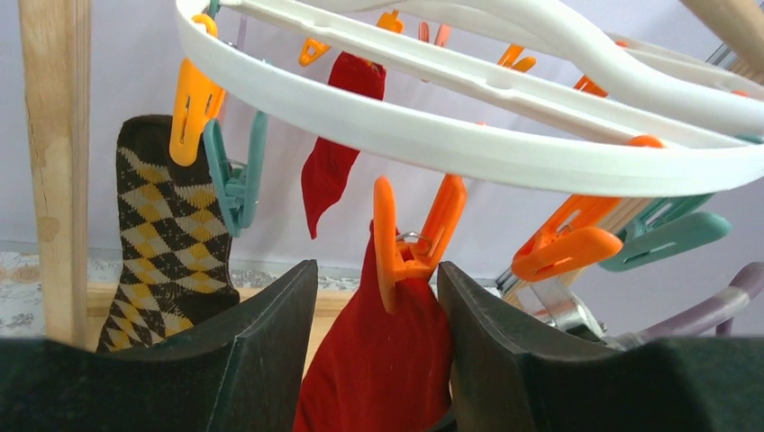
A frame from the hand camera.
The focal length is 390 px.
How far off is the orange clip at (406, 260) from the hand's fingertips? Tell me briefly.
About 1.7 centimeters.
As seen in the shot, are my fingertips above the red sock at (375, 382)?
Yes.
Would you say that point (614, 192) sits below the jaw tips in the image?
No.
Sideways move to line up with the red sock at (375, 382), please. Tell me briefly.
Close to 0.1 centimeters to the left.
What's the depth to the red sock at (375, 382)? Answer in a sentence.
That's 14.7 centimeters.
